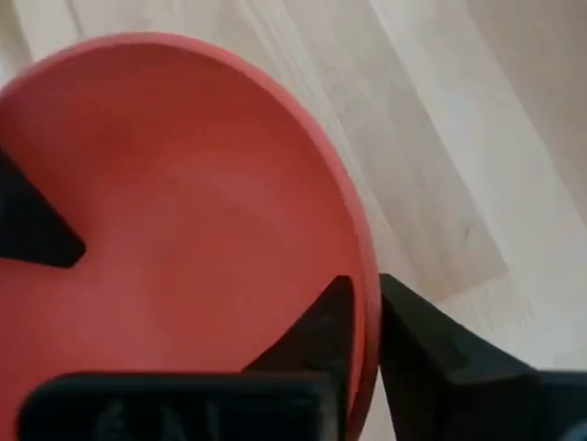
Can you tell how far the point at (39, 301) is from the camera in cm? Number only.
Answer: 14.6
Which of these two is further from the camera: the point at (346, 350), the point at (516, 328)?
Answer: point at (516, 328)
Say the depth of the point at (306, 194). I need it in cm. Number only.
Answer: 12.1
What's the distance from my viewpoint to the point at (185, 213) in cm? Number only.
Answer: 14.2
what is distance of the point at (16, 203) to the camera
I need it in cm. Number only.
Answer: 13.5
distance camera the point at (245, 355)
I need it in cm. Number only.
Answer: 13.5
